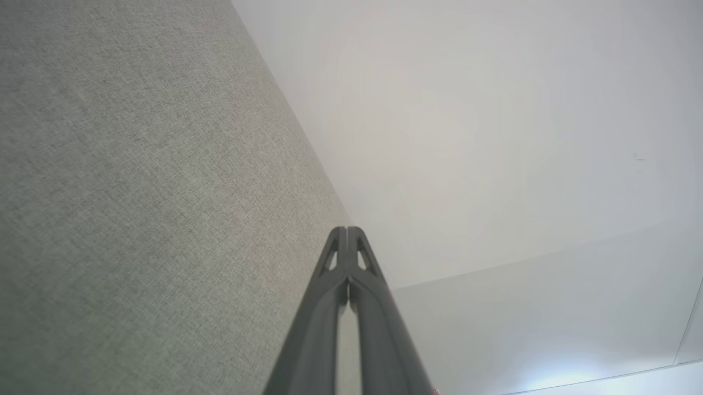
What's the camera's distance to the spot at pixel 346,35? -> 54.7 cm from the camera.
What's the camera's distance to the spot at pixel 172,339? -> 15.0 cm from the camera.
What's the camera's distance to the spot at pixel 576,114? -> 55.6 cm from the camera.
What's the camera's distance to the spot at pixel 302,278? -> 27.4 cm from the camera.
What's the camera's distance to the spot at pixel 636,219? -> 66.7 cm from the camera.
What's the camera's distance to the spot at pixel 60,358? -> 10.9 cm from the camera.
